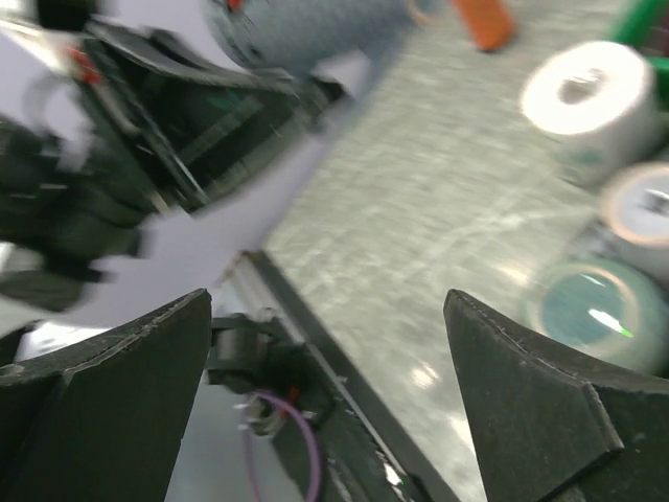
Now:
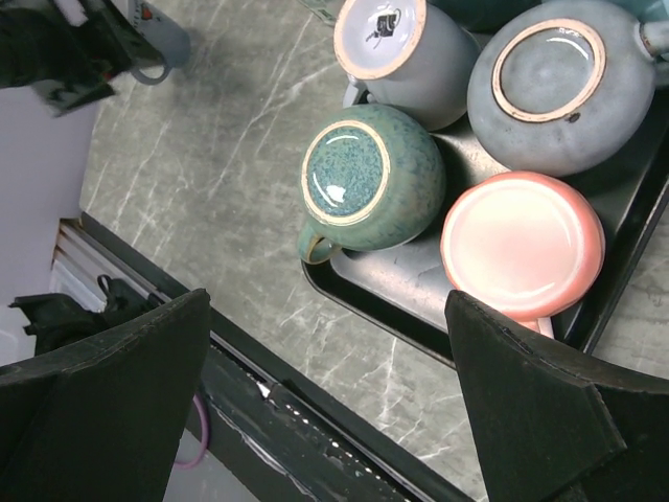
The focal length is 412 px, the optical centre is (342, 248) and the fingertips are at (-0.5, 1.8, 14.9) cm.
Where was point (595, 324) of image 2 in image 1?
out of view
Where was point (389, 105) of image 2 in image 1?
[638, 269]
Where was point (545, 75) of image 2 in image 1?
out of view
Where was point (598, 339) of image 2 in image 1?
out of view
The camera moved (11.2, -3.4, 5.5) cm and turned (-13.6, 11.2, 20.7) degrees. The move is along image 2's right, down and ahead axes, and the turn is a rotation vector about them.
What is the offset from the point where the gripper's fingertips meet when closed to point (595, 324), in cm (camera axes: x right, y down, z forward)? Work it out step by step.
Same point in image 1: out of view, so can't triangulate
Depth: about 25.6 cm
Right of the camera: about 15.9 cm
Down from the camera: about 4.8 cm
From the fingertips = (right, down, depth) - fingertips = (15.9, 4.8, 25.6) - (-0.5, 1.8, 14.9) = (16.4, 3.0, 10.7) cm
Between the fingers? no
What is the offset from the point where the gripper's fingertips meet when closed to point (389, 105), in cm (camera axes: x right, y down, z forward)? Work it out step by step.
Same point in image 1: (638, 269)
Lens distortion: small
With the camera's turn undone = (638, 269) rotated by (13.6, -11.2, -20.7) degrees = (513, 89)
Shift in x = 513 - 389 = 124 px
Pixels from centre = 513 - 342 = 171 px
Depth = (focal length * move right - pixels from centre * move ahead) / shift = (412 * 11.2 - 171 * 5.5) / 124 = (4614.4 - 940.5) / 124 = 3673.9 / 124 = 29.6 cm
Right of the camera = (x - centre x) * depth / focal length = (389 - 342) * 29.6 / 412 = 3.4 cm
Down from the camera = (y - centre y) * depth / focal length = (105 - 248) * 29.6 / 412 = -10.3 cm
From the fingertips = (right, down, depth) - fingertips = (3.4, -10.3, 29.6) - (-0.5, 1.8, 14.9) = (3.9, -12.1, 14.7) cm
Between the fingers? no
